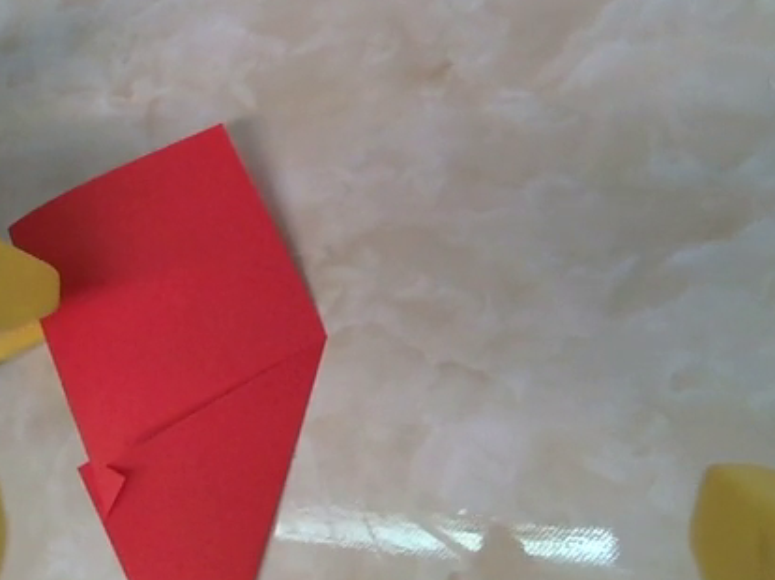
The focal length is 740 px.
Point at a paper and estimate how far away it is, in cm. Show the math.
Location: (186, 335)
Edge pixels: (87, 452), (321, 351)
Size in the image = √((321 − 87)² + (452 − 351)²) = 255 px
Real size ≈ 9.7 cm
Distance from the camera = focal length × real size / size in the image = 740 × 9.7 / 255 = 28.1 cm
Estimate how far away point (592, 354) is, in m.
0.232
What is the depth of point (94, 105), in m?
0.352
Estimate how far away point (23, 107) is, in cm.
36.9
